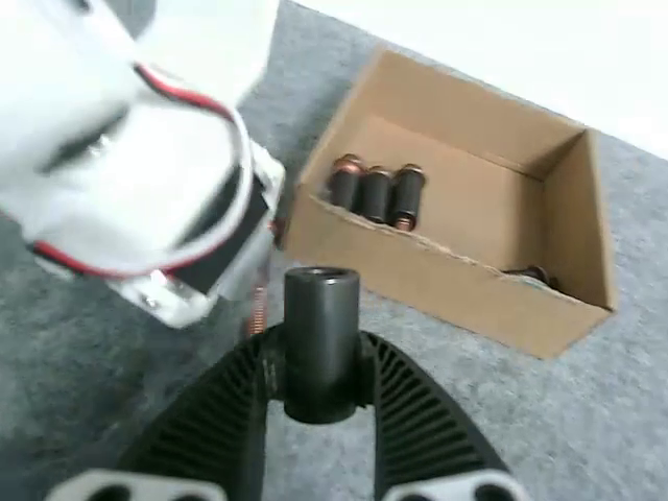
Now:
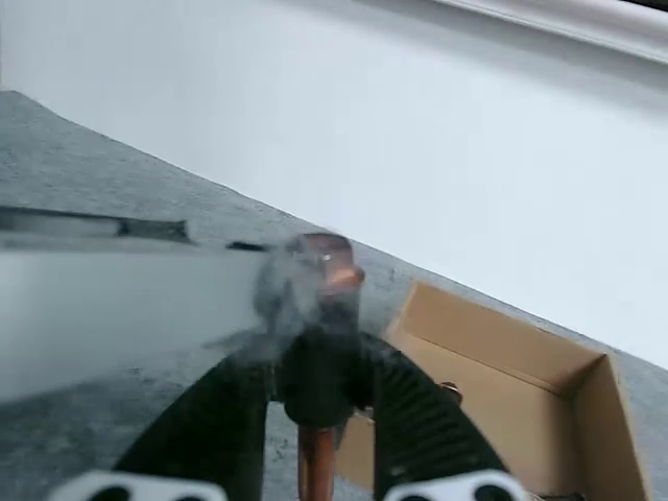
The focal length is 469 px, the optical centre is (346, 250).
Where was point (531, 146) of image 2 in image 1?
out of view
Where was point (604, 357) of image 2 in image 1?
[584, 133]
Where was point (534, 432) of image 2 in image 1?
[499, 213]
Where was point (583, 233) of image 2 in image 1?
out of view
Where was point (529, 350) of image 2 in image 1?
[503, 128]
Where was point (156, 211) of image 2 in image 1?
out of view
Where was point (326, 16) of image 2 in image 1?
out of view
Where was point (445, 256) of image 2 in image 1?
[418, 25]
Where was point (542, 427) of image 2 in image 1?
[507, 208]
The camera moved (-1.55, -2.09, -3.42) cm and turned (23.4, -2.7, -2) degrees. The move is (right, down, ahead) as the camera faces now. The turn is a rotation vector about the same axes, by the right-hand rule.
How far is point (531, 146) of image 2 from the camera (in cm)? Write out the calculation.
In image 1: out of view, so can't triangulate
Depth: about 42.1 cm
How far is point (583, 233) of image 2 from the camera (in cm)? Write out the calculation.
In image 1: out of view, so can't triangulate
Depth: about 43.2 cm
